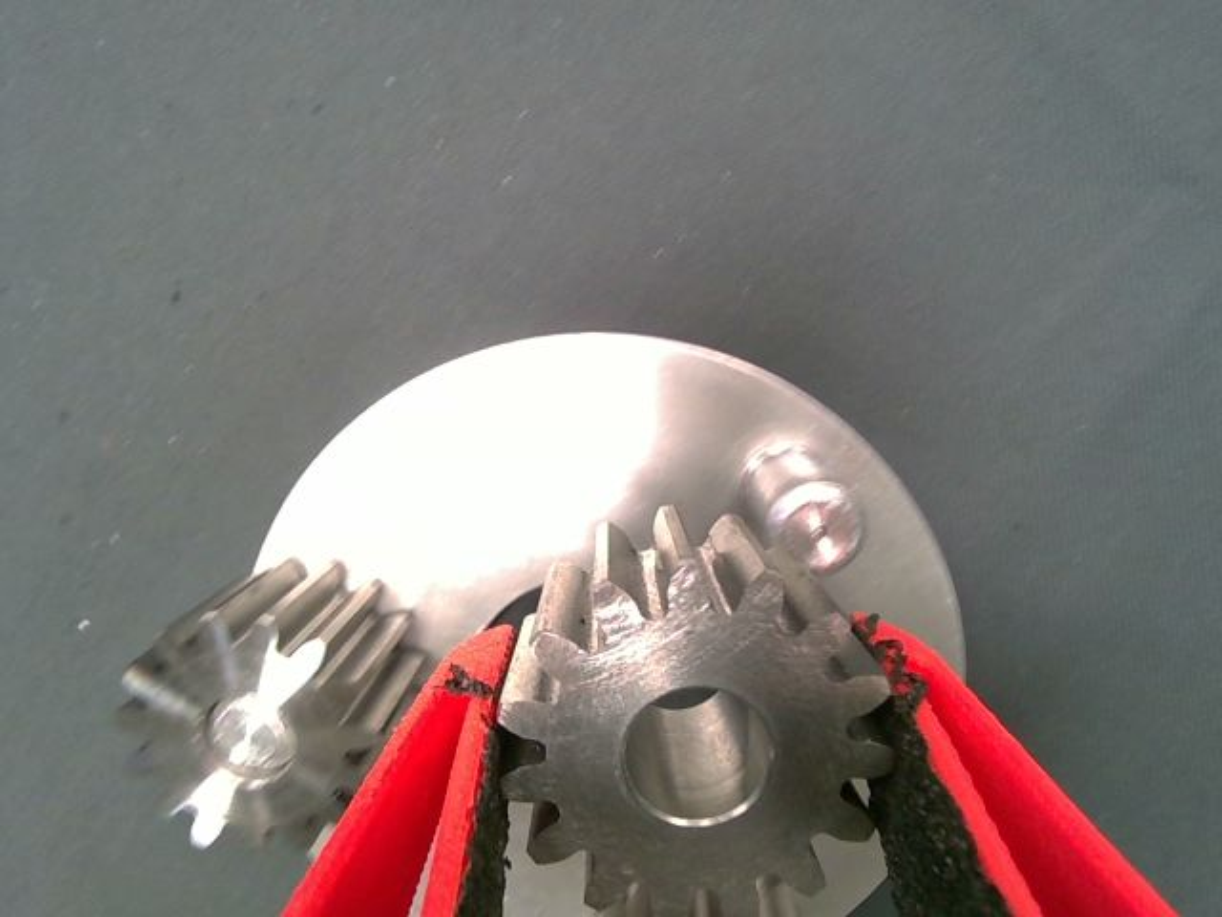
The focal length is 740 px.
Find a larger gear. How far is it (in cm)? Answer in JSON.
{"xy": [728, 726], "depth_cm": 8.3}
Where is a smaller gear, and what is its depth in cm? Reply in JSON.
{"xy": [270, 692], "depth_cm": 10.9}
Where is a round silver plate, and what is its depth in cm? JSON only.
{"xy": [482, 472], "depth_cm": 12.6}
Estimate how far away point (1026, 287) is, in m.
0.127
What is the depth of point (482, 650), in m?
0.086
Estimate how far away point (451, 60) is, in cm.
11.9
